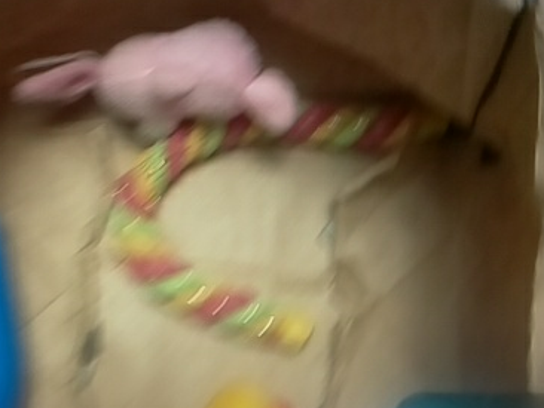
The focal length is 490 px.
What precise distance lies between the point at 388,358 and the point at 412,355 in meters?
0.010

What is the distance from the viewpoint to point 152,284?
0.198m

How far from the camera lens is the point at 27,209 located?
0.206 metres

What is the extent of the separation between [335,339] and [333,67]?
0.367 feet

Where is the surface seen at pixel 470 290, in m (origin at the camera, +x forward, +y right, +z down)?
(0.223, 0.085, 0.037)

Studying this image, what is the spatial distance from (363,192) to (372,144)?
0.068 ft

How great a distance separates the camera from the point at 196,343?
20.4 cm

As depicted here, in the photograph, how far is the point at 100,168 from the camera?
0.216 metres

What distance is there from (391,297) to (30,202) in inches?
6.50

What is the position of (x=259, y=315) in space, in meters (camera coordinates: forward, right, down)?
(0.202, -0.004, 0.046)

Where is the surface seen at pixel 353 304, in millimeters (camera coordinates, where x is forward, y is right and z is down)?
(218, 35, 43)

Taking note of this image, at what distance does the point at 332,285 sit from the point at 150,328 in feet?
0.266

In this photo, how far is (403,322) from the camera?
21.8 cm

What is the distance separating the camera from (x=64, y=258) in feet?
0.663

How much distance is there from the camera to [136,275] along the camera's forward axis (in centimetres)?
20.2

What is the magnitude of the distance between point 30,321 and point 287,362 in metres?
0.112

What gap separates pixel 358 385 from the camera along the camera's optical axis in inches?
8.20

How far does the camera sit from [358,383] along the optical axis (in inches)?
8.21
